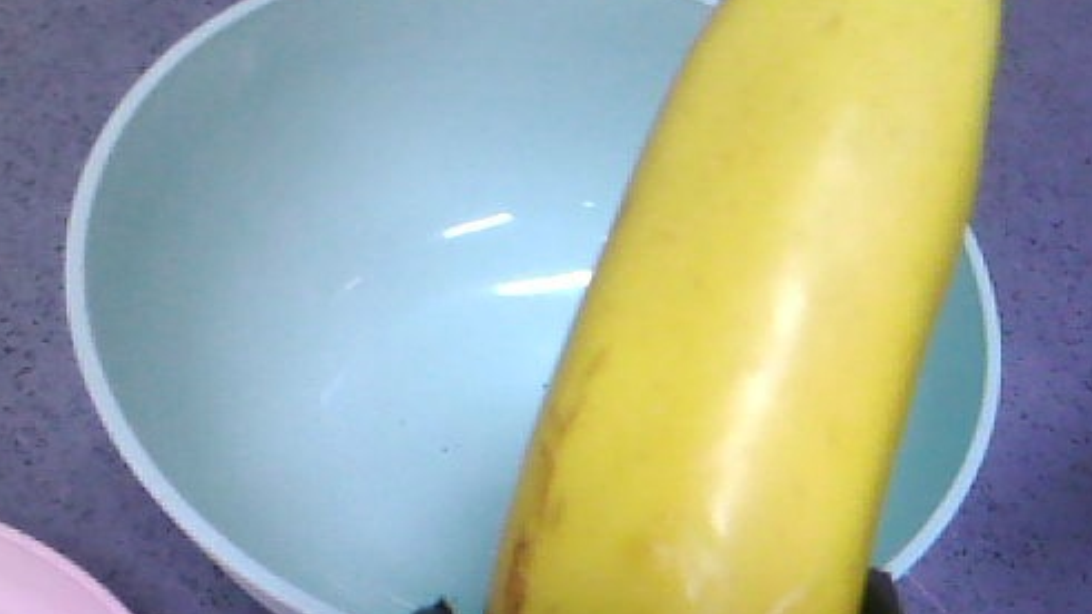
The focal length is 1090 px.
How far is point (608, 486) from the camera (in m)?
0.102
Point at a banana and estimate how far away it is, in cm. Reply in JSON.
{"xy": [683, 557], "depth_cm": 9.9}
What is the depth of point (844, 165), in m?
0.108
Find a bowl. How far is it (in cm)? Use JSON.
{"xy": [343, 214], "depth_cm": 29.7}
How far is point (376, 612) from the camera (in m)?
0.253
